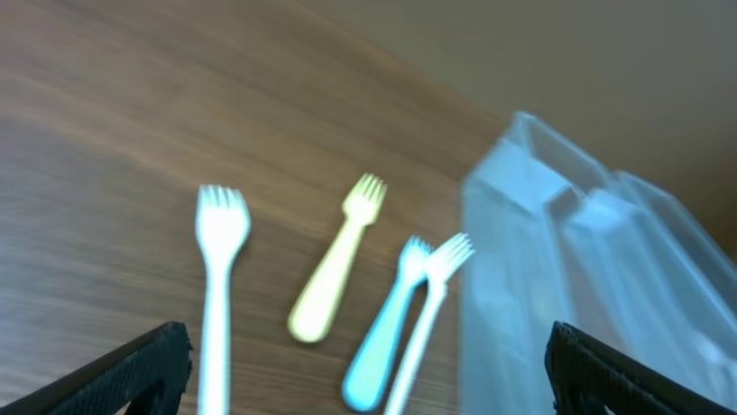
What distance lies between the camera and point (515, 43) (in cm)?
53.0

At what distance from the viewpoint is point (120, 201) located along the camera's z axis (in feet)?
0.712

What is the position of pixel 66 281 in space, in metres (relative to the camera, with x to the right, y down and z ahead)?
(-0.147, 0.036, 0.179)

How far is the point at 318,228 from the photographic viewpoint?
0.923 feet

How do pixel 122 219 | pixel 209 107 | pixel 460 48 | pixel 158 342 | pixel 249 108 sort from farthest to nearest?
1. pixel 460 48
2. pixel 249 108
3. pixel 209 107
4. pixel 122 219
5. pixel 158 342

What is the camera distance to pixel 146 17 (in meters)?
0.329

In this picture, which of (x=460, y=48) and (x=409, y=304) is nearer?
(x=409, y=304)

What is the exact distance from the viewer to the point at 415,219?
0.347 meters

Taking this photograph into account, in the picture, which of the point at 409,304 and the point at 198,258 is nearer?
the point at 198,258

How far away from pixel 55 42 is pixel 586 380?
36.0 cm

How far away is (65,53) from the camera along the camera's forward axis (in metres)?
0.261

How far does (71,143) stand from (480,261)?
12.79 inches

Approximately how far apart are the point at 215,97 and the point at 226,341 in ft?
0.675

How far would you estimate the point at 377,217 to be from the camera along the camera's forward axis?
0.323 meters

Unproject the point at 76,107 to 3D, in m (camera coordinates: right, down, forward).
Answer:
(-0.189, -0.065, 0.239)

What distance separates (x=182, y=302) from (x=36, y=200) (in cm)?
9.3

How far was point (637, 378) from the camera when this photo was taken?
65mm

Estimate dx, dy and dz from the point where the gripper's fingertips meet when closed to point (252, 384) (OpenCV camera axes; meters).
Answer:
(-0.059, 0.058, 0.098)

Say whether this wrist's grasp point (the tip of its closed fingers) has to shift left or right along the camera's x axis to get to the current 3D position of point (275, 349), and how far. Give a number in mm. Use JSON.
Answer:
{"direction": "left", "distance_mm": 52}

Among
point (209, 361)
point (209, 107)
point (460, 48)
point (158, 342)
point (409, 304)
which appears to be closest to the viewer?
point (158, 342)

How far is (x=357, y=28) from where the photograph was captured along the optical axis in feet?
1.743

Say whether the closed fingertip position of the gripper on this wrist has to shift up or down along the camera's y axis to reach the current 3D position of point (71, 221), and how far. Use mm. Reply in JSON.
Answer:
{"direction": "up", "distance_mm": 26}

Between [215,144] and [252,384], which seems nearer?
[252,384]

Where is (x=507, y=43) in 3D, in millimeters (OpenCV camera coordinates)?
(198, -236, 531)

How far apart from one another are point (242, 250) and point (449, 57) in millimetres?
451

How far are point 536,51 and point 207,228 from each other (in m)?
0.521

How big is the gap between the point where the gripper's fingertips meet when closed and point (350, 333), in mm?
153
